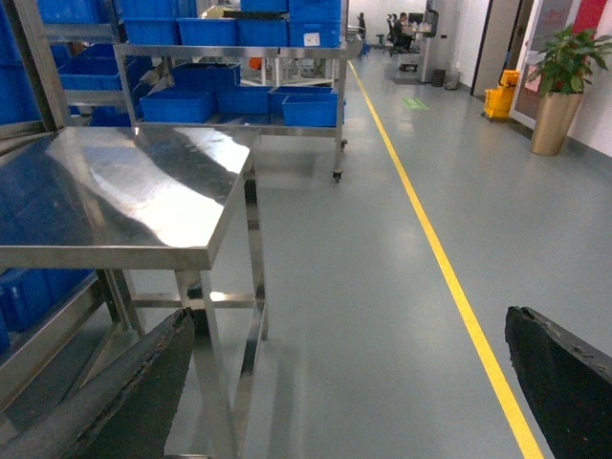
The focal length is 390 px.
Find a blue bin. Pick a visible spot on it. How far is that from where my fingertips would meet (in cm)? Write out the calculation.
Where the fingertips would meet: pixel (346, 325), depth: about 10.1 cm
Blue bin: pixel (198, 32), depth: about 243.8 cm
Ahead = object depth - fingertip depth = 243.8 - 10.1 = 233.7 cm
Right of the fingertips: about -73.7 cm
Down from the fingertips: about -133.8 cm
Distance = sqrt(ahead^2 + right^2 + down^2) = sqrt(233.7^2 + (-73.7)^2 + (-133.8)^2) = 279.2 cm
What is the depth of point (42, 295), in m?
1.137
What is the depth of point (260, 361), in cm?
135.3
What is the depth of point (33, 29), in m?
0.931
